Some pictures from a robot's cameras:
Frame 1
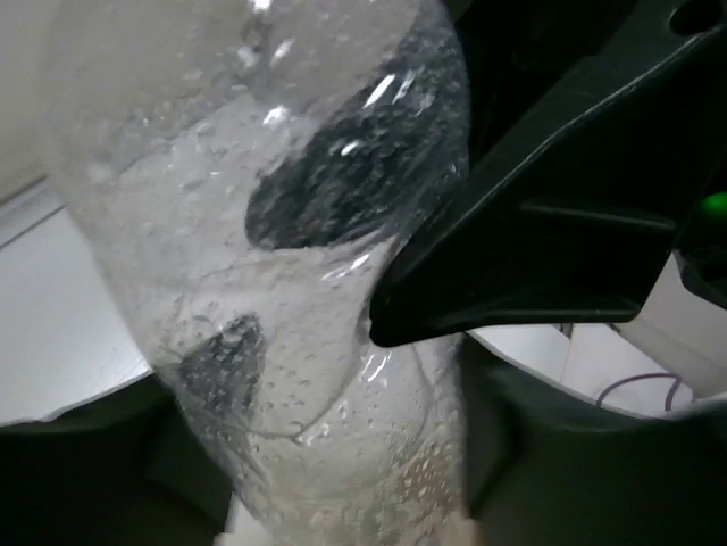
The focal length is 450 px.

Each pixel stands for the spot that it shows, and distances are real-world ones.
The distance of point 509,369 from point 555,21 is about 98 millimetres.
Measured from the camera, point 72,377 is 444 millimetres away.
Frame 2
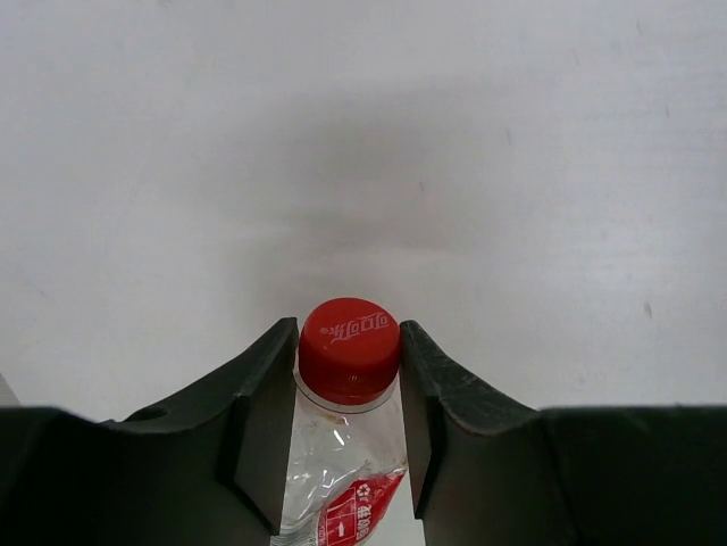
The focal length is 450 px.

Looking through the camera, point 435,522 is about 78 millimetres away.
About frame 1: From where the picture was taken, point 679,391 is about 802 millimetres away.
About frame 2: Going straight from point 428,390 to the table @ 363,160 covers 104 millimetres.
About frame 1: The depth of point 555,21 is 124 millimetres.
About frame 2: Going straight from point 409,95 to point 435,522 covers 127 millimetres.
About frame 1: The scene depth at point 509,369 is 98 millimetres.
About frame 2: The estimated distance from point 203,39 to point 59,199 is 129 millimetres.
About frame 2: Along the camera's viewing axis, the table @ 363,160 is 166 millimetres out.
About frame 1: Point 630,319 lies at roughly 113 millimetres from the camera.
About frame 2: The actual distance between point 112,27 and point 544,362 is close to 219 millimetres.
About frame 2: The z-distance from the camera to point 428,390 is 86 millimetres.
